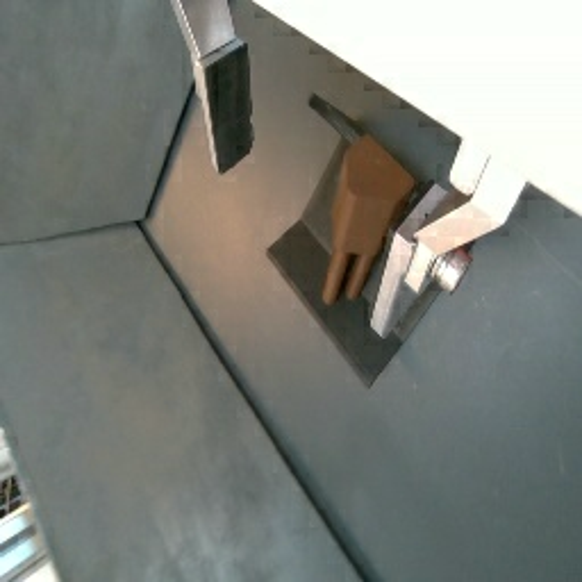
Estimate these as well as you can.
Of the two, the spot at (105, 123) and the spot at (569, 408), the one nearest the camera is the spot at (569, 408).
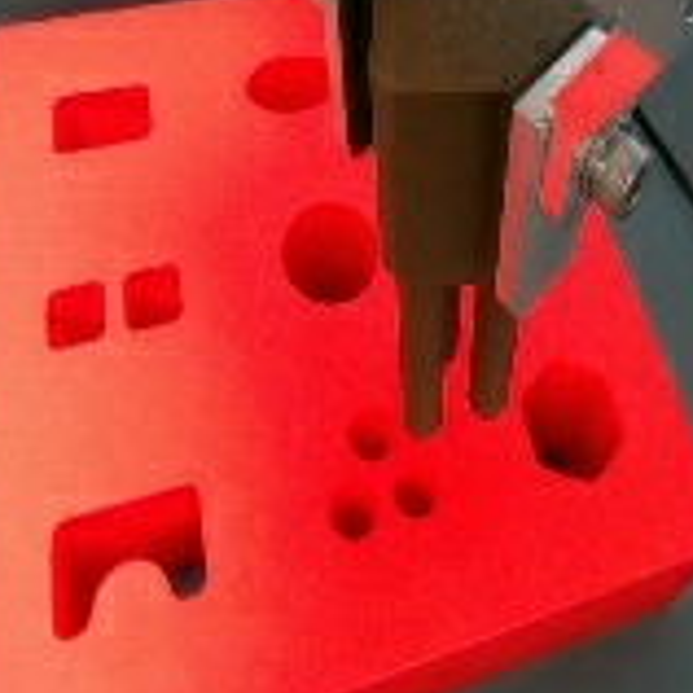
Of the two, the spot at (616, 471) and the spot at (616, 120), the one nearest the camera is the spot at (616, 120).
